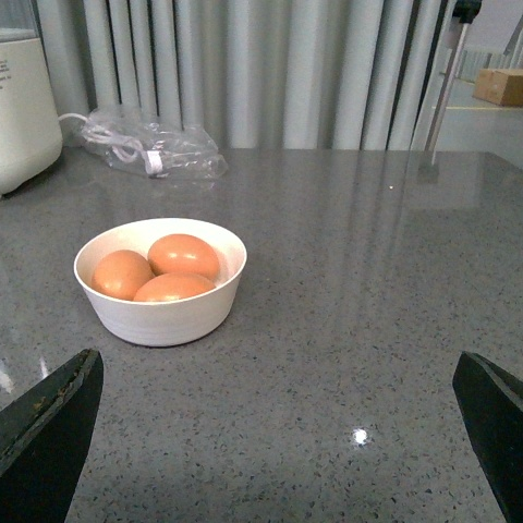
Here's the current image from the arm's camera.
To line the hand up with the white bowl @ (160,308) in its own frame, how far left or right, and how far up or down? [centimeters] 5.3 cm left / 8.2 cm down
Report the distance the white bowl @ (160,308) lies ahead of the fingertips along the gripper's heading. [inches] 5.3 in
